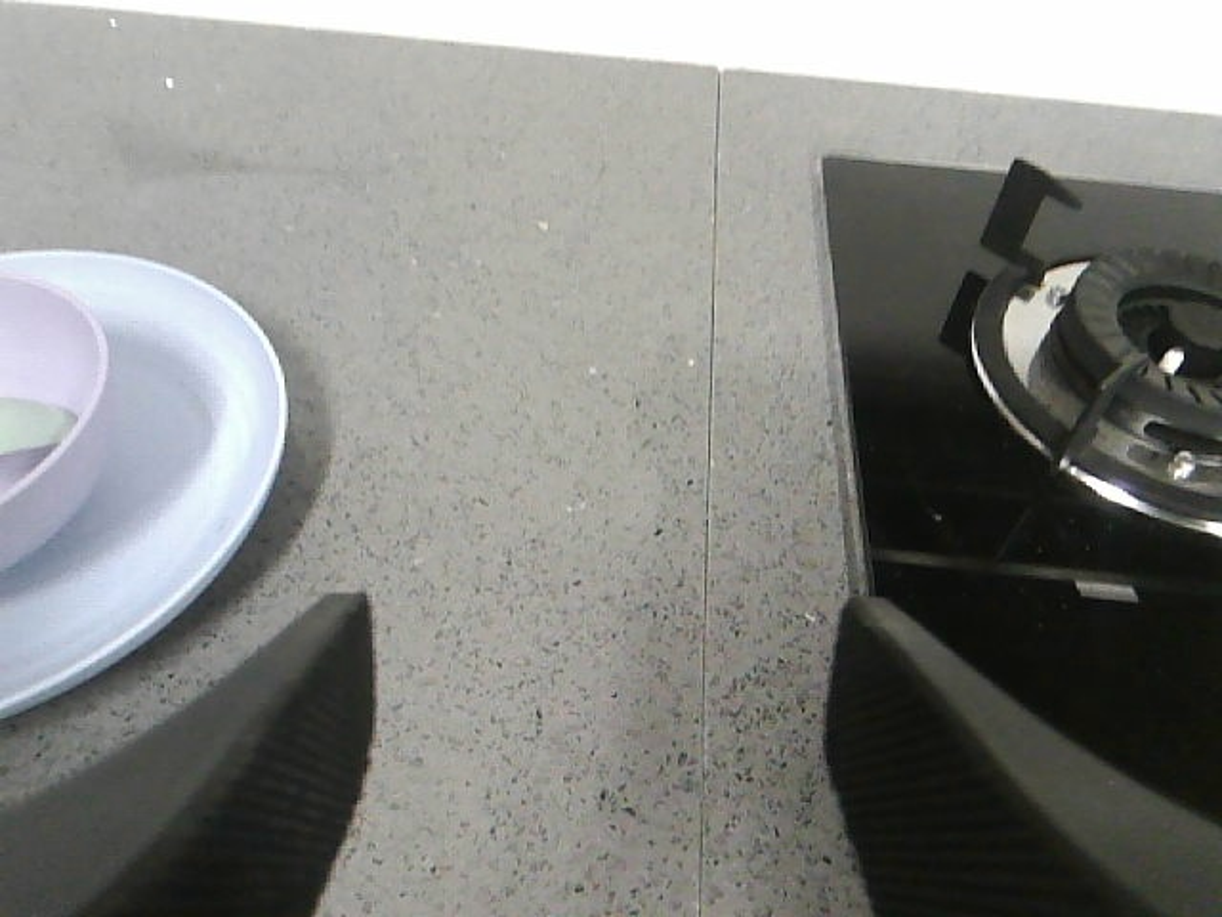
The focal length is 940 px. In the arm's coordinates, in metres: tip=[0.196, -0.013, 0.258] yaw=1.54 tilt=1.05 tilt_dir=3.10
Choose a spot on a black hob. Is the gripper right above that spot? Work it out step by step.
Black hob: at (1083, 600)
Where the gripper would land: below the picture
Error right in the picture ≈ 0.183 m
Error up in the picture ≈ 0.122 m
Picture right, in the arm's axes = (cos(yaw), sin(yaw)) = (cos(1.54), sin(1.54)) = (0.031, 1.000)
Picture up, in the arm's axes = (-sin(yaw), cos(yaw)) = (-1.000, 0.031)
Move = error right * picture right + error up * picture up = 0.183 * (0.031, 1.000) + 0.122 * (-1.000, 0.031) = (-0.116, 0.187) m
Goal = tip + move = (0.196, -0.013) + (-0.116, 0.187) = (0.080, 0.174) m
Distance to move = sqrt((-0.116)^2 + 0.187^2) = 0.220 m
Lined up (within 0.02 m)? 0.220 >= 0.02, so no
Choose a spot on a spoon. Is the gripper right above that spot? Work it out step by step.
Spoon: at (31, 425)
Where the gripper would land: below the picture
Error right in the picture ≈ -0.207 m
Error up in the picture ≈ 0.170 m
Picture right, in the arm's axes = (cos(yaw), sin(yaw)) = (cos(1.54), sin(1.54)) = (0.031, 1.000)
Picture up, in the arm's axes = (-sin(yaw), cos(yaw)) = (-1.000, 0.031)
Move = error right * picture right + error up * picture up = -0.207 * (0.031, 1.000) + 0.170 * (-1.000, 0.031) = (-0.176, -0.202) m
Goal = tip + move = (0.196, -0.013) + (-0.176, -0.202) = (0.020, -0.215) m
Distance to move = sqrt((-0.176)^2 + (-0.202)^2) = 0.268 m
Lined up (within 0.02 m)? 0.268 >= 0.02, so no
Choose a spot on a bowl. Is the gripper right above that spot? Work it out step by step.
Bowl: at (52, 344)
Where the gripper would land: below the picture
Error right in the picture ≈ -0.207 m
Error up in the picture ≈ 0.202 m
Picture right, in the arm's axes = (cos(yaw), sin(yaw)) = (cos(1.54), sin(1.54)) = (0.031, 1.000)
Picture up, in the arm's axes = (-sin(yaw), cos(yaw)) = (-1.000, 0.031)
Move = error right * picture right + error up * picture up = -0.207 * (0.031, 1.000) + 0.202 * (-1.000, 0.031) = (-0.208, -0.201) m
Goal = tip + move = (0.196, -0.013) + (-0.208, -0.201) = (-0.012, -0.214) m
Distance to move = sqrt((-0.208)^2 + (-0.201)^2) = 0.289 m
Lined up (within 0.02 m)? 0.289 >= 0.02, so no
